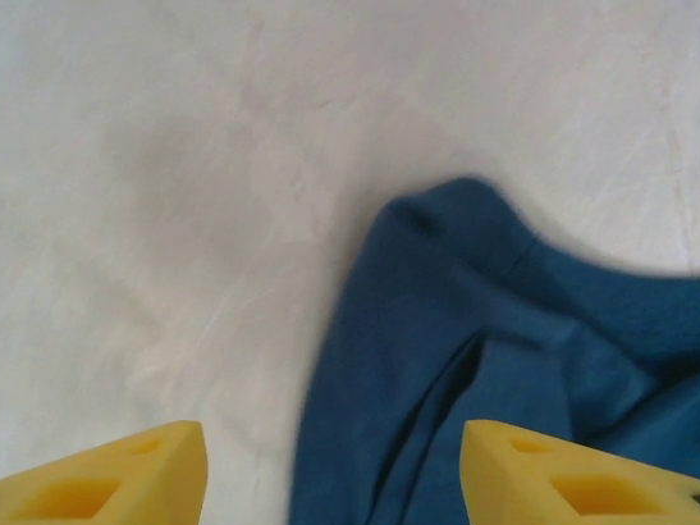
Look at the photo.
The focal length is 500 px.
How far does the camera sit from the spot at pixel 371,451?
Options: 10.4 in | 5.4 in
5.4 in
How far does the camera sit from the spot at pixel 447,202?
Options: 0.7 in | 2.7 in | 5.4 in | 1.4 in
5.4 in
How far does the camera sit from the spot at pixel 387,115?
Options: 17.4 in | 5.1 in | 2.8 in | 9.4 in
5.1 in
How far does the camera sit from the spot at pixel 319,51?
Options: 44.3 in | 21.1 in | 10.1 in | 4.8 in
4.8 in
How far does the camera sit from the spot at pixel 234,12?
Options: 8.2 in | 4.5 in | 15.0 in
4.5 in
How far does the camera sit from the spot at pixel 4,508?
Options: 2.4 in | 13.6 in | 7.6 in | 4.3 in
2.4 in
